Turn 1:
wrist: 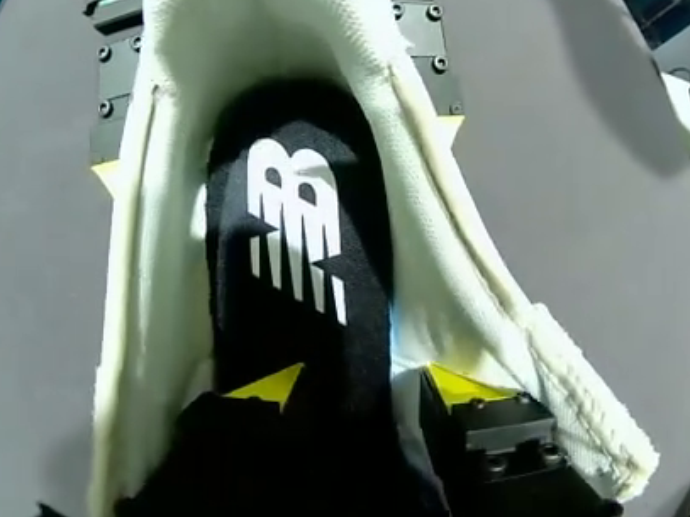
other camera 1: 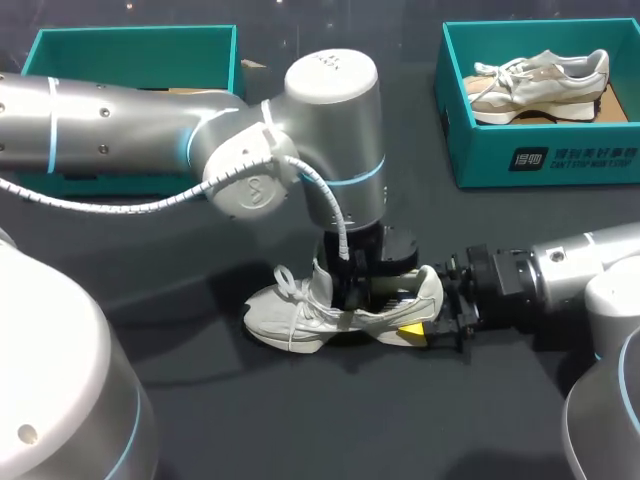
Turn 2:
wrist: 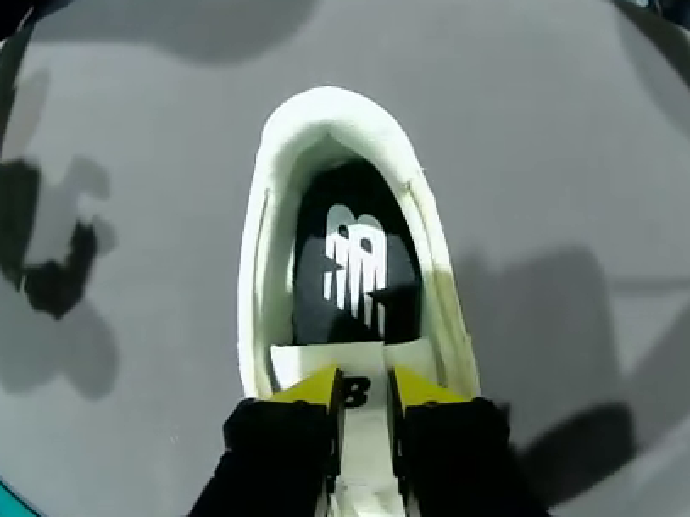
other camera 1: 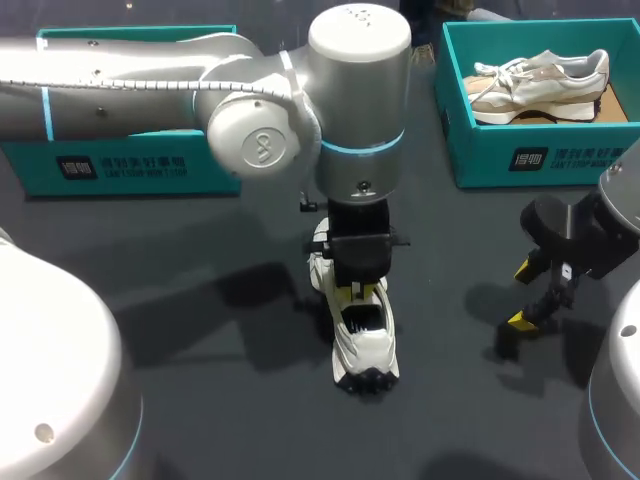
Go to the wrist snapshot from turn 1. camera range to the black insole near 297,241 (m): 0.11
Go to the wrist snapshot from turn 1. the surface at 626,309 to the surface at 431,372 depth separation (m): 0.07
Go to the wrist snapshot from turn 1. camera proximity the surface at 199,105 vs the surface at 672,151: surface at 199,105
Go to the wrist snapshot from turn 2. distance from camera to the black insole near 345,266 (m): 0.17
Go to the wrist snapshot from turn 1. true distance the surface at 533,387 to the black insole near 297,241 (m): 0.08
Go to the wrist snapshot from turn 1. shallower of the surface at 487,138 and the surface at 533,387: surface at 533,387
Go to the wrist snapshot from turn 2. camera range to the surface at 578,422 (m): 0.19
